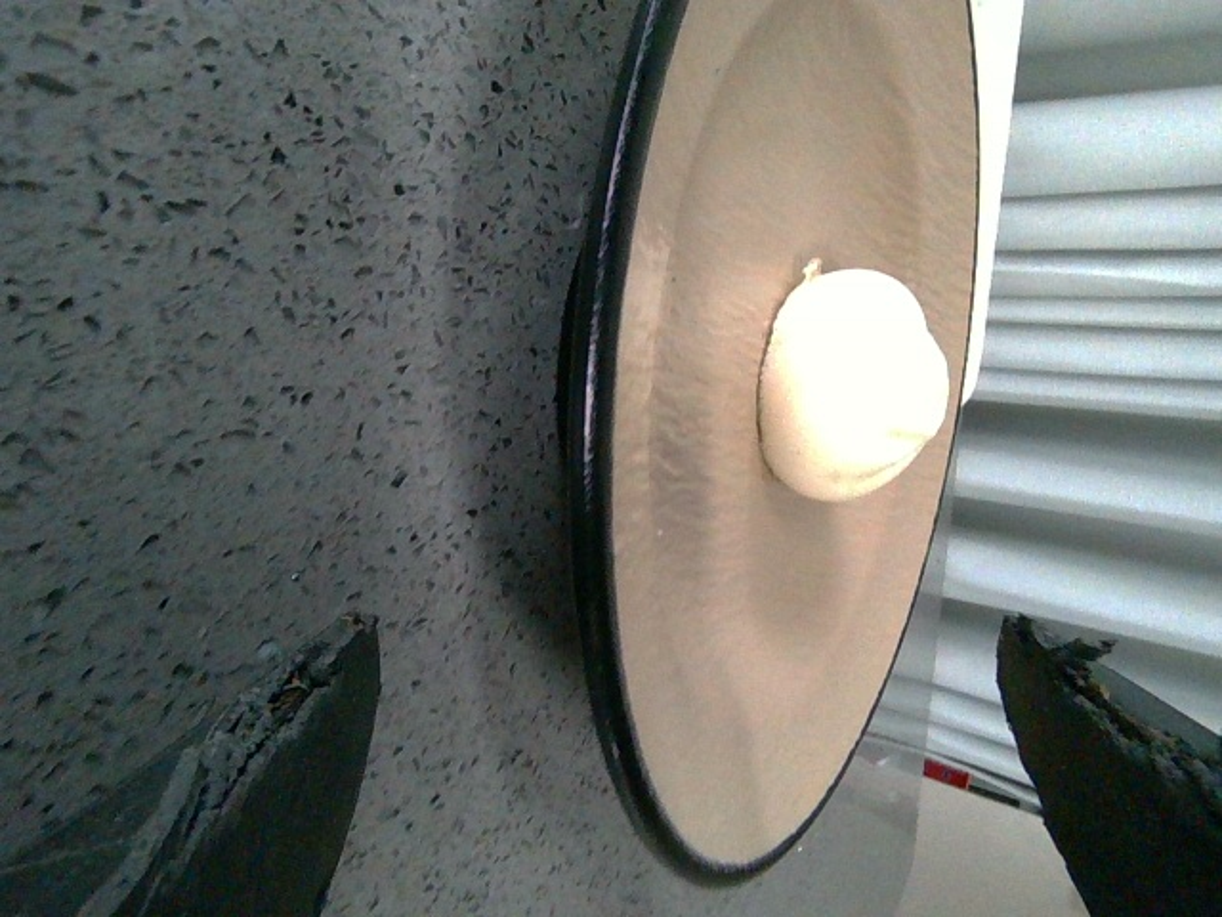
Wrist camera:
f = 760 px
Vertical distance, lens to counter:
9.5 cm
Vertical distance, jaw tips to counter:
5.1 cm
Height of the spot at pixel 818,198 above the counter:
2.4 cm
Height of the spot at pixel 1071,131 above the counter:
4.8 cm
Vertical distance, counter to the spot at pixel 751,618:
2.5 cm
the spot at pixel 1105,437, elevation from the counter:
9.4 cm
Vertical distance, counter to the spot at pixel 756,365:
2.2 cm
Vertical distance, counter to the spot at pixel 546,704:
0.0 cm
